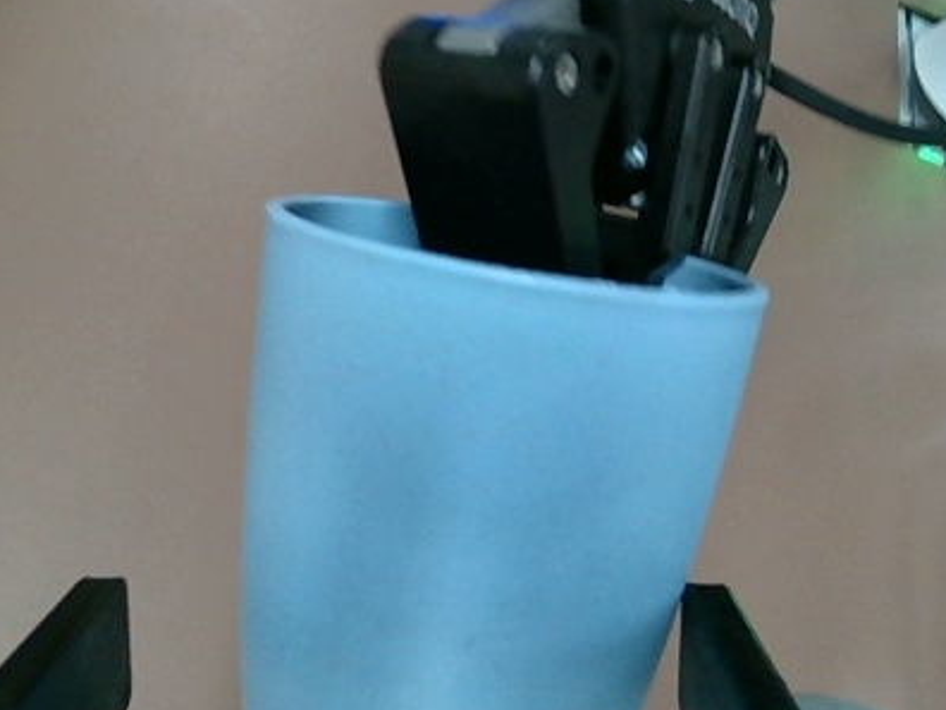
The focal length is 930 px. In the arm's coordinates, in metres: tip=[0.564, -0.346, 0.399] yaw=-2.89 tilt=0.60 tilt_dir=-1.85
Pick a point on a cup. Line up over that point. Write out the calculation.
Cup: pixel (490, 443)
Where the gripper would land: (405, 599)
Offset right in the image ≈ -0.001 m
Offset up in the image ≈ 0.018 m
Image right, in the arm's axes = (cos(yaw), sin(yaw)) = (cos(-2.89), sin(-2.89)) = (-0.969, -0.249)
Image up, in the arm's axes = (-sin(yaw), cos(yaw)) = (0.249, -0.969)
Move = offset right · image right + offset up · image up = -0.001 · (-0.969, -0.249) + 0.018 · (0.249, -0.969) = (0.005, -0.017) m
New position = tip + move = (0.564, -0.346) + (0.005, -0.017) = (0.569, -0.363) m
Length of the move = √(0.005² + (-0.017)²) = 0.018 m
Already lined up (within 0.02 m)? 0.018 < 0.02, so yes
